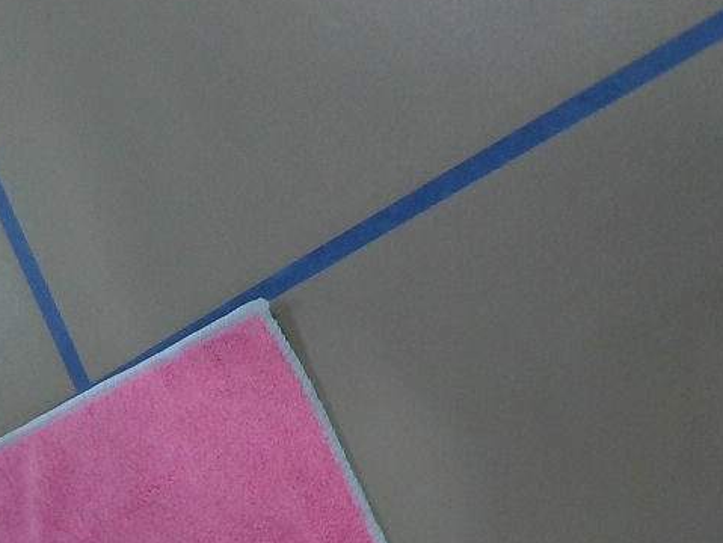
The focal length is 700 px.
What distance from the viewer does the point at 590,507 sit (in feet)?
0.908

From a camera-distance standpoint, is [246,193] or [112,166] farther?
[112,166]

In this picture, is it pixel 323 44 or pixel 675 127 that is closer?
pixel 675 127

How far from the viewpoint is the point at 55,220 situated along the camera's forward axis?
0.365m

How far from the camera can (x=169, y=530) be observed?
336 mm

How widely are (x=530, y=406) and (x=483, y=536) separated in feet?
0.192

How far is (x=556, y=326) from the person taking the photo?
0.281 meters

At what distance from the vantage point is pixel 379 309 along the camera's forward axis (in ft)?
1.003

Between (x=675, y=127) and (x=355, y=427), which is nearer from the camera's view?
(x=675, y=127)

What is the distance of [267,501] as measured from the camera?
319mm

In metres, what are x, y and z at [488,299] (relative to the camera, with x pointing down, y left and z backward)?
(0.012, -0.053, -0.290)

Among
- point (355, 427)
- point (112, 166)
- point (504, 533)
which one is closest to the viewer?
point (504, 533)

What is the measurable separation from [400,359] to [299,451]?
6.3 centimetres

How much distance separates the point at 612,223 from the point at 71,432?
279 mm

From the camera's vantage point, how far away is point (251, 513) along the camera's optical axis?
12.66 inches

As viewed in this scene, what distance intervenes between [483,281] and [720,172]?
99 mm

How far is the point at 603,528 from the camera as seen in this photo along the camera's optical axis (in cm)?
27.5

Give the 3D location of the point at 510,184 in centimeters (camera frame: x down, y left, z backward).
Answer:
(-3.6, -6.2, -28.7)

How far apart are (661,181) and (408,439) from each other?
14.8 centimetres

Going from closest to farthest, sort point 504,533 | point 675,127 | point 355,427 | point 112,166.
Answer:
point 675,127 → point 504,533 → point 355,427 → point 112,166

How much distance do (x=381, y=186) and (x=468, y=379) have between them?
0.091 metres

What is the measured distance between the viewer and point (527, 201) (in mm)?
285

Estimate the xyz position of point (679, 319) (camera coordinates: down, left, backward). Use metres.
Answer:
(0.018, -0.122, -0.266)
